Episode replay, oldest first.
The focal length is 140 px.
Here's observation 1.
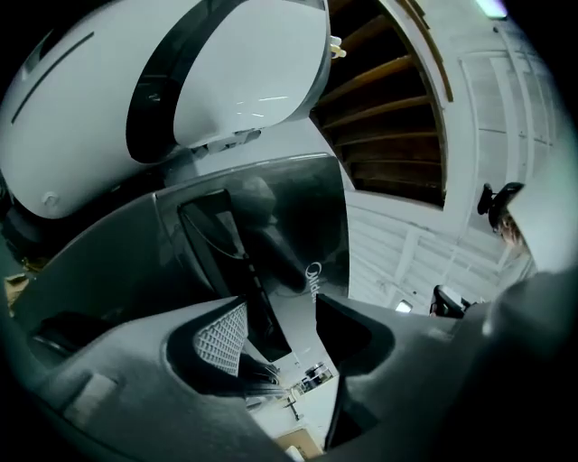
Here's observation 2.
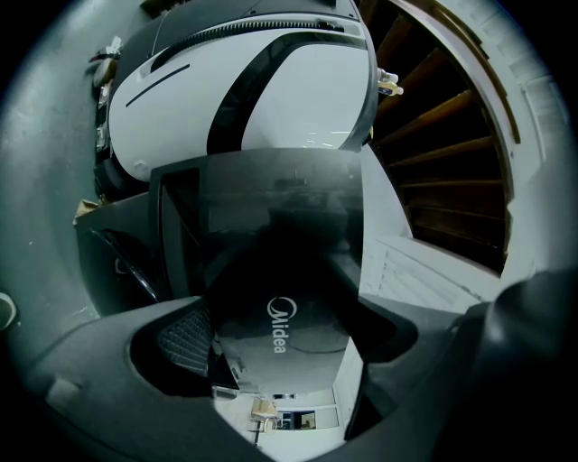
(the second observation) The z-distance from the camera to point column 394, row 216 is one hundred fifty-four centimetres.
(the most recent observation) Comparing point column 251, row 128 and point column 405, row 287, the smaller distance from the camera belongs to point column 251, row 128.
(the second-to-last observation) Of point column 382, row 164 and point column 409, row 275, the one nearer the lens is point column 382, row 164.
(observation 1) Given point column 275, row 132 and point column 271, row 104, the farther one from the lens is point column 275, row 132.
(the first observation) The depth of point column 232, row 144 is ninety-six centimetres.
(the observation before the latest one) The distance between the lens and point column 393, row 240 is one hundred seventy-nine centimetres.
